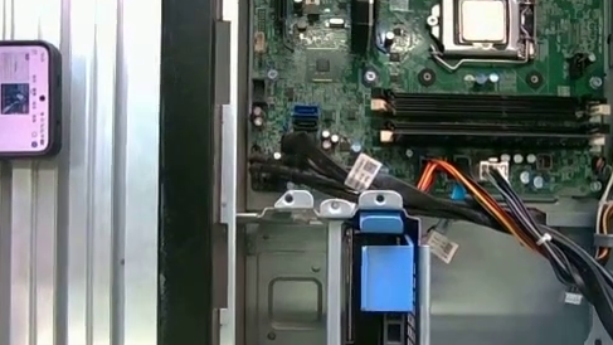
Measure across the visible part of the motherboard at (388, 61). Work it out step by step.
True size ≈ 24.5 cm
Edge pixels: (252, 61), (604, 61)
Size in pixels = 604 − 252 = 352 px
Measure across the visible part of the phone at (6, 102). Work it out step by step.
True size ≈ 7.9 cm
Edge pixels: (6, 42), (6, 158)
Size in pixels = 158 − 42 = 116 px
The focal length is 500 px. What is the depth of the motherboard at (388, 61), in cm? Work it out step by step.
Depth = focal length × true size / size in pixels = 500 × 24.5 / 352 = 34.8 cm
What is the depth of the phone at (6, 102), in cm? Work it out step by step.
Depth = focal length × true size / size in pixels = 500 × 7.9 / 116 = 34.1 cm
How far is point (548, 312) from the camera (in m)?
0.362
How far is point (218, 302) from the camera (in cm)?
18.5
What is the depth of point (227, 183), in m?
0.186
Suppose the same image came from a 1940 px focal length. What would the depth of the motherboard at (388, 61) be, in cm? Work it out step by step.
Depth = focal length × true size / size in pixels = 1940 × 24.5 / 352 = 135.0 cm
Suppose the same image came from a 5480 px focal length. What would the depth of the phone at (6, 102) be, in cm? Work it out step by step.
Depth = focal length × true size / size in pixels = 5480 × 7.9 / 116 = 373.2 cm
